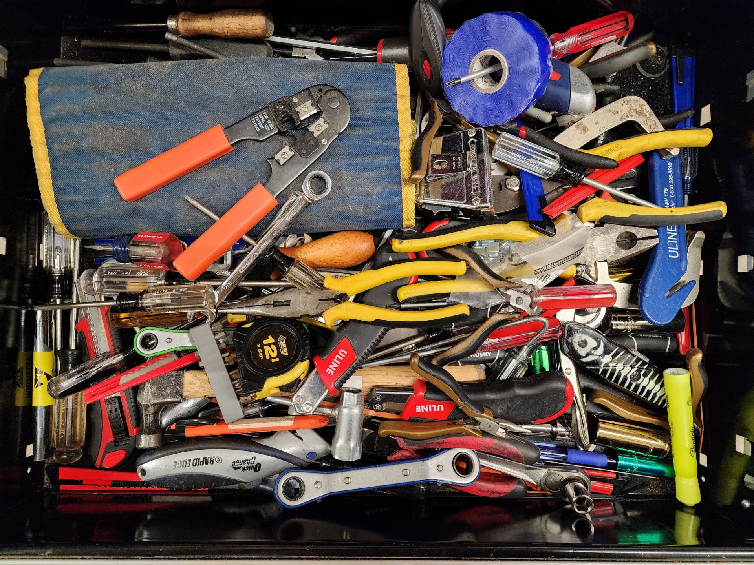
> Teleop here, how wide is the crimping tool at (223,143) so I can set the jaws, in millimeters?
78 millimeters.
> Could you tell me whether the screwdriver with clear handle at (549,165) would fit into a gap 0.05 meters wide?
Yes.
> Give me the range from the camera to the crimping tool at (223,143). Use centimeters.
45 centimeters.
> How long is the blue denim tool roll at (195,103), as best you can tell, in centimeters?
30 centimeters.
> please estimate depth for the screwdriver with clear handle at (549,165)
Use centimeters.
47 centimeters.
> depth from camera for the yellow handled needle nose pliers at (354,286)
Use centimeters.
46 centimeters.
